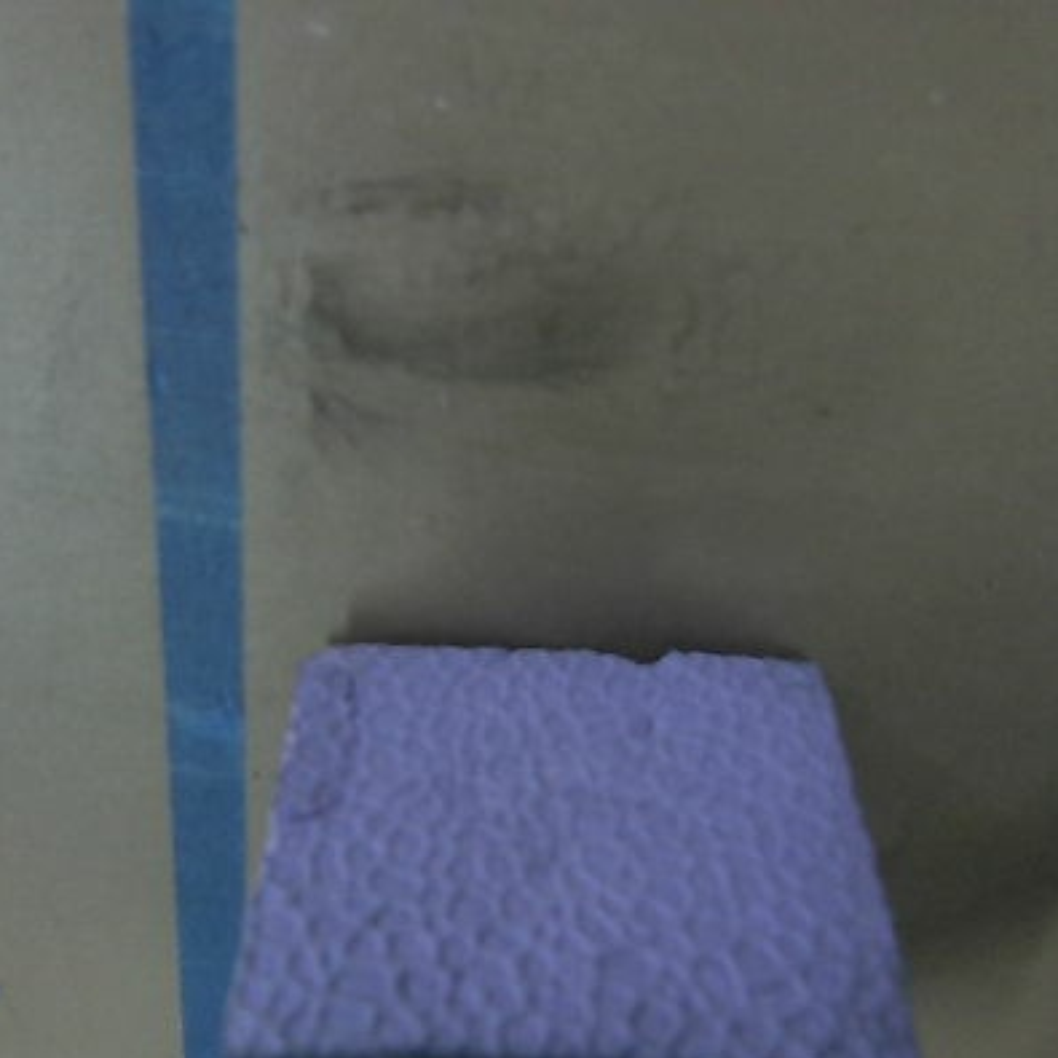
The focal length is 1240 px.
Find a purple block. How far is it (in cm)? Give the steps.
Position in the image: (569, 1024)
Endpoints: (239, 965), (901, 965)
Apparent size = 901 - 239 = 662 px
Physical size: about 5.5 cm
Depth = focal length * physical size / apparent size = 1240 * 5.5 / 662 = 10.3 cm
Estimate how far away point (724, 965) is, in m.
0.101
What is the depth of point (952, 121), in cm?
11.1
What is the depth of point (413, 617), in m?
0.146
